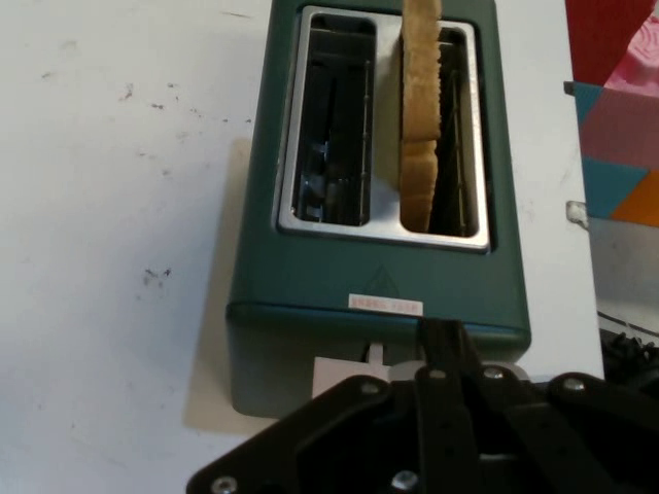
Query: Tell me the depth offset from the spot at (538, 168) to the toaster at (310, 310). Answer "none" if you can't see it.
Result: -9.7 in
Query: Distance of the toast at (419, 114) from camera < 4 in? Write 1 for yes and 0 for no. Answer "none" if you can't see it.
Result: 0
